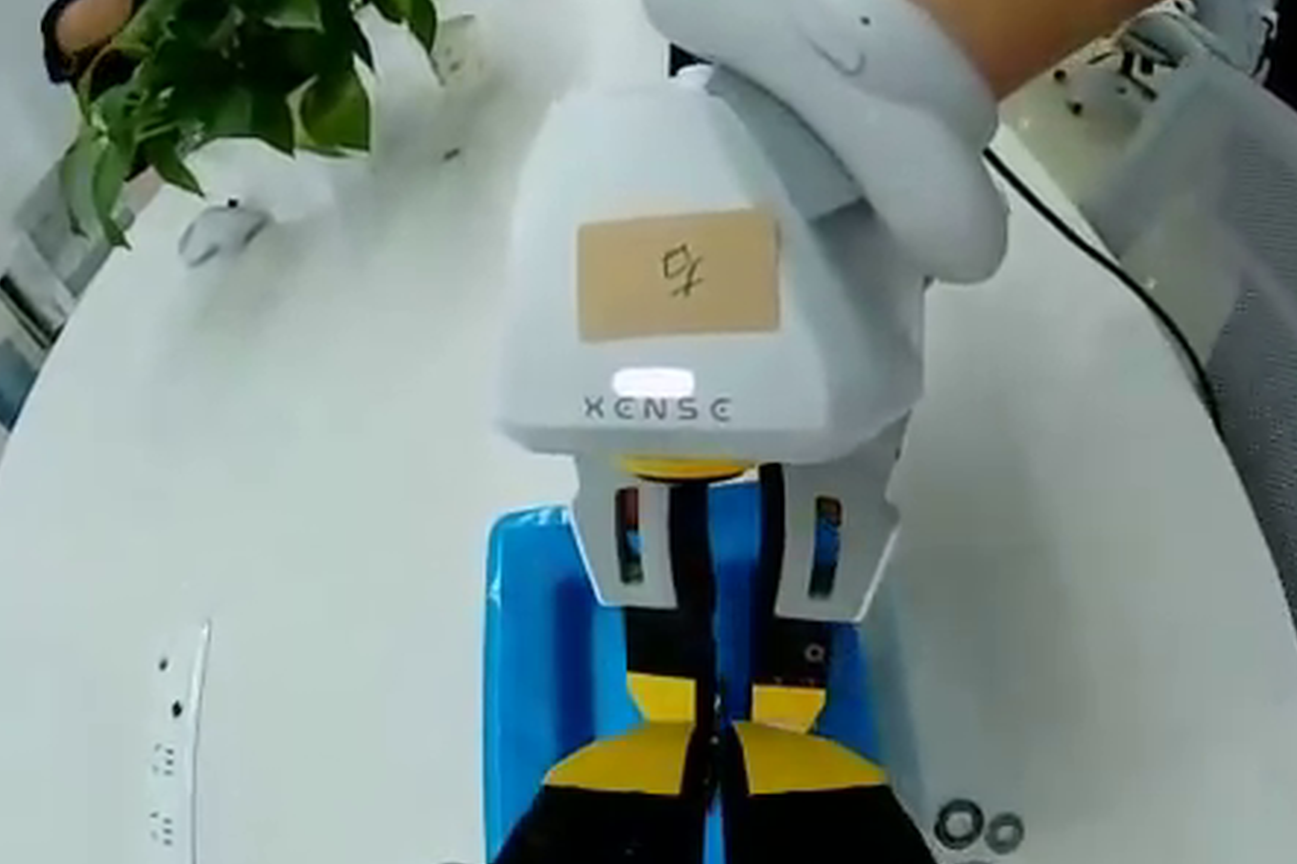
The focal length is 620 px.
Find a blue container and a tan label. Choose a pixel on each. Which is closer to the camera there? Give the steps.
Blue container: at (557, 698), depth ≈ 22.0 cm
Tan label: at (692, 273), depth ≈ 7.4 cm
Comparison: 7.4 < 22.0
Closer: tan label
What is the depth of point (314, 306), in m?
0.39
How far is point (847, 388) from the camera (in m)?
0.08
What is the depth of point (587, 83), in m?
0.53
